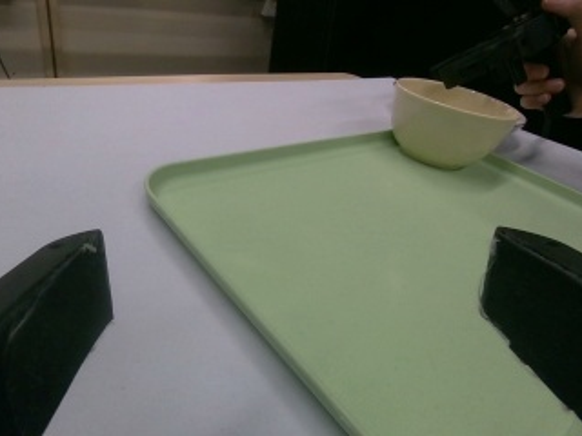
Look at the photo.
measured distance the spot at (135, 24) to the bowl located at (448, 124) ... 133 cm
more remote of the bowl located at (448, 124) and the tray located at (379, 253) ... the bowl
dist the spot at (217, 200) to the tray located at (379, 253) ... 11 cm
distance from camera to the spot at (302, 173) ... 33 cm
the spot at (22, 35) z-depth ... 114 cm
